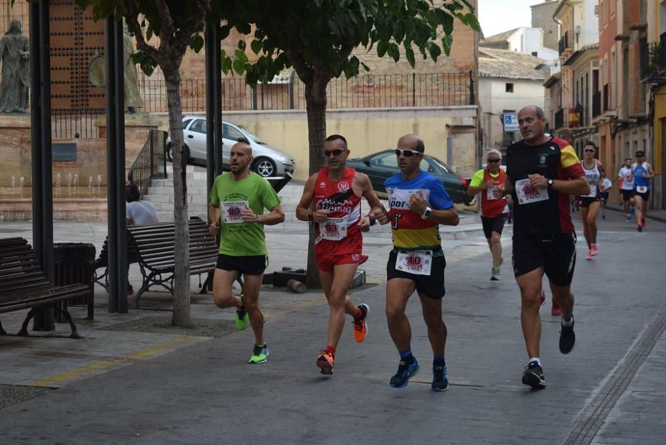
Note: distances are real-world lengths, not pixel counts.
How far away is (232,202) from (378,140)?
89.7 feet

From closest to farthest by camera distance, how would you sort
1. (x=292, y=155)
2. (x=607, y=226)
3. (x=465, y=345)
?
(x=465, y=345) → (x=607, y=226) → (x=292, y=155)

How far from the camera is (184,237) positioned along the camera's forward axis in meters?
10.3

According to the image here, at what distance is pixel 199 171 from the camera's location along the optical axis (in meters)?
28.6

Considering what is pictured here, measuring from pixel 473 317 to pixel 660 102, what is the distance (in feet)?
104

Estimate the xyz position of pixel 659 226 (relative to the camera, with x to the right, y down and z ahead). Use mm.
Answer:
(8645, 115, 28969)

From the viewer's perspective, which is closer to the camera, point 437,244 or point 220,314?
point 437,244

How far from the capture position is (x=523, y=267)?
7508 mm

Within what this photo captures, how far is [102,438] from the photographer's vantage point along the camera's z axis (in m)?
5.92

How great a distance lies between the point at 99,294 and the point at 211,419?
23.0ft

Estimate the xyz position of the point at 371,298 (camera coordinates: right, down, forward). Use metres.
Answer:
(0.45, 0.88, 12.74)

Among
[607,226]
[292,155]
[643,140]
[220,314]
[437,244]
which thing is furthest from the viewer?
[643,140]

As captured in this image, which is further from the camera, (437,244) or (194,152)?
(194,152)

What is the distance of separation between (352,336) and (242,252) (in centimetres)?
165

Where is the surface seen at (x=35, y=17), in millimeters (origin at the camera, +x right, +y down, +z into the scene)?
(-2703, -1861, 9930)

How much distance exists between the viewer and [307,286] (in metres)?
13.7

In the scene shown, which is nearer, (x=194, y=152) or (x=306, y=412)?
(x=306, y=412)

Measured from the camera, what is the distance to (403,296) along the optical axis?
7.11 meters

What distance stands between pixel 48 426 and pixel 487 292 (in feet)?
25.5

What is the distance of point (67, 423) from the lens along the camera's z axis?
628 cm

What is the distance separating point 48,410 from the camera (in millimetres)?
6617

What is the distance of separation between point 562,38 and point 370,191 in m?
67.2

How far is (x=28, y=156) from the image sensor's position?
2575cm
